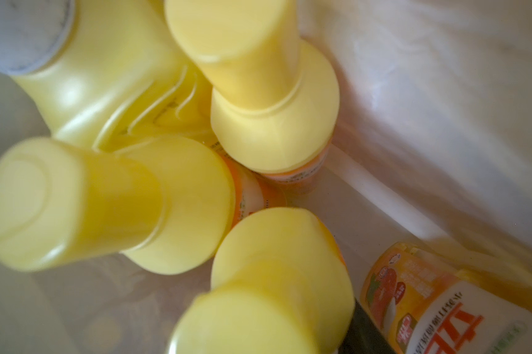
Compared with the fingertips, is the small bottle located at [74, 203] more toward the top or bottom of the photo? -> The small bottle located at [74, 203] is closer to the top edge than the fingertips.
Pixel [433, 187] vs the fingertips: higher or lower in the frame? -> Pixel [433, 187] is higher in the frame.
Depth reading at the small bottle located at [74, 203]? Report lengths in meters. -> Roughly 0.043m.
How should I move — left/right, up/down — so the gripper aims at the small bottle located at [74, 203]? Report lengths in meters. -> I'd say 0.044m left and 0.065m up.
